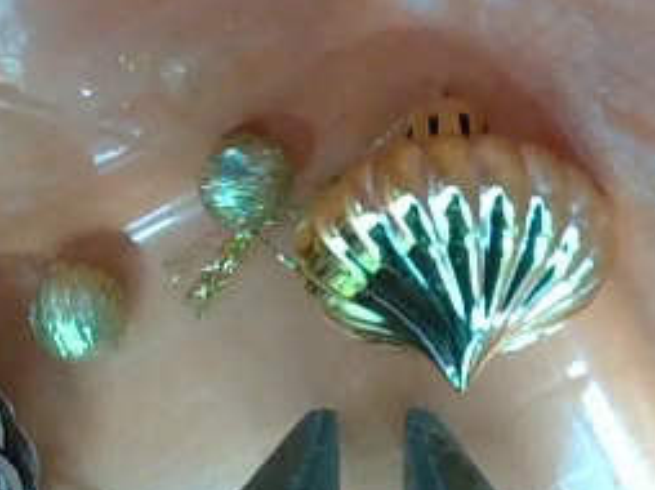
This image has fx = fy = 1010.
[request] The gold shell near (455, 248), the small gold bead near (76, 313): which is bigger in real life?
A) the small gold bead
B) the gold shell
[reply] B
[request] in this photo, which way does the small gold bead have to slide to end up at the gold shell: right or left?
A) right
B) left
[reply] A
